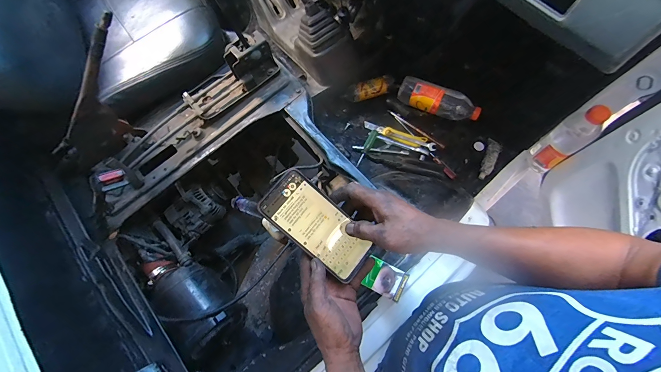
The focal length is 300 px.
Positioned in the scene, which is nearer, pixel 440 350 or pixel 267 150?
pixel 440 350

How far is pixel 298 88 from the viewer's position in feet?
2.390

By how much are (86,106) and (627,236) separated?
870 millimetres

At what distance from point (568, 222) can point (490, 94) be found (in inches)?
15.41

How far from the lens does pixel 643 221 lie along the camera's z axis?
53.8 centimetres

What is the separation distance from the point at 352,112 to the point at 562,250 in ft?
2.290

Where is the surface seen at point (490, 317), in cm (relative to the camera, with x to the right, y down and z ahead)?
(16.4, 13.4, 30.3)

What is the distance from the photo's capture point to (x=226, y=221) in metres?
0.923

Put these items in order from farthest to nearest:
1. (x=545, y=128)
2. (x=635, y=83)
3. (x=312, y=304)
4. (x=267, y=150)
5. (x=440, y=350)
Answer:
(x=267, y=150), (x=545, y=128), (x=635, y=83), (x=312, y=304), (x=440, y=350)

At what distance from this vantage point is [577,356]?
216 millimetres

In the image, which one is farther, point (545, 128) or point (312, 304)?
point (545, 128)

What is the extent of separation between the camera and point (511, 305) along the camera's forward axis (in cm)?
29.9

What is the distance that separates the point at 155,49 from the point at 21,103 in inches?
10.65

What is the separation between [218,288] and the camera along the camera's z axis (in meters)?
0.710

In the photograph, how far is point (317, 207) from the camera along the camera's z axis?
1.367 feet

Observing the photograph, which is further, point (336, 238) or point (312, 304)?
point (336, 238)

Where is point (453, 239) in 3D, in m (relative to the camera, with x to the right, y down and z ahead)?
(0.154, 0.067, 0.372)

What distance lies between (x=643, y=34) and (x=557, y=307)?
299 mm

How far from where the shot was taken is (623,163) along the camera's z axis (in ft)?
1.925

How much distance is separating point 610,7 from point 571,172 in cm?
54.8

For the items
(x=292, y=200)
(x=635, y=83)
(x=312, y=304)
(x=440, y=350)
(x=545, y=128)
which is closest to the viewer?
(x=440, y=350)

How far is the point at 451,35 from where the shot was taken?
2.652ft

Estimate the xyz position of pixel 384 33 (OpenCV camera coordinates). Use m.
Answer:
(0.160, -0.454, 0.882)
